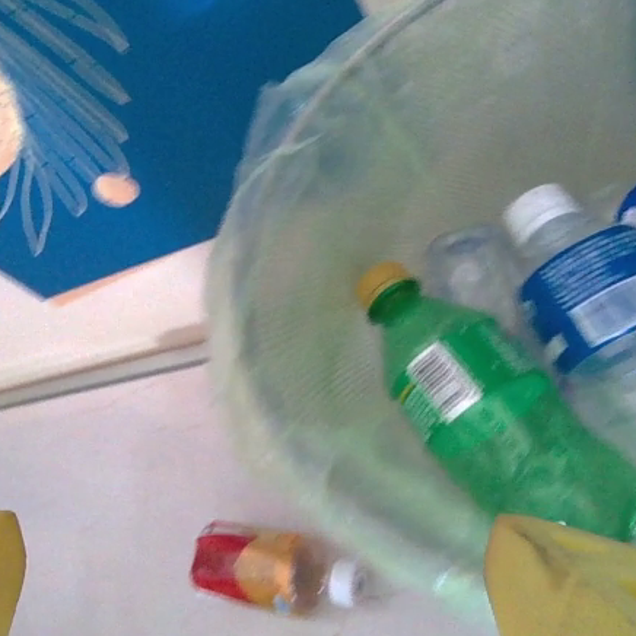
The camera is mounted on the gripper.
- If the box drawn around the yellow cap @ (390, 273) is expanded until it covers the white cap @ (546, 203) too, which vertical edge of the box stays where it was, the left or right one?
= left
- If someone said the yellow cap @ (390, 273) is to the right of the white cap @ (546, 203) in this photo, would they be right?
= no
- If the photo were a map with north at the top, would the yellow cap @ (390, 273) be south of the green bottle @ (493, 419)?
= no
